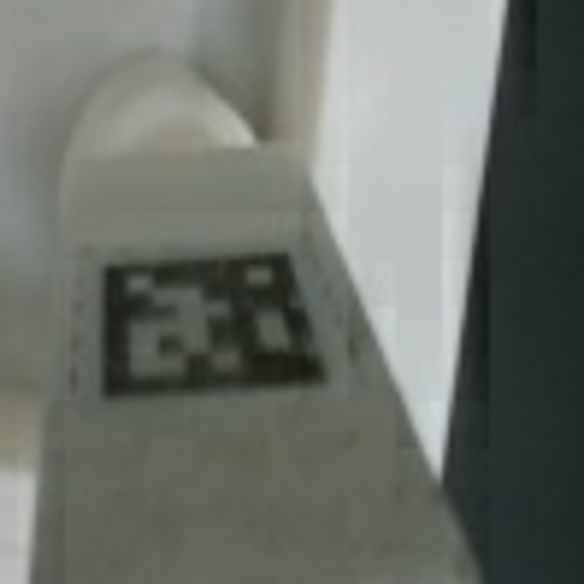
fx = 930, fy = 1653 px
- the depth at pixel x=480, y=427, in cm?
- Estimated at 18 centimetres.
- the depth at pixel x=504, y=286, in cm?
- Estimated at 18 centimetres.
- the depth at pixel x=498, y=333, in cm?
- Estimated at 18 centimetres.
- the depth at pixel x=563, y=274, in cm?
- Estimated at 18 centimetres.
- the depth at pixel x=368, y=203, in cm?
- Estimated at 14 centimetres.
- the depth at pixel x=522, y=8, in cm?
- Estimated at 17 centimetres.
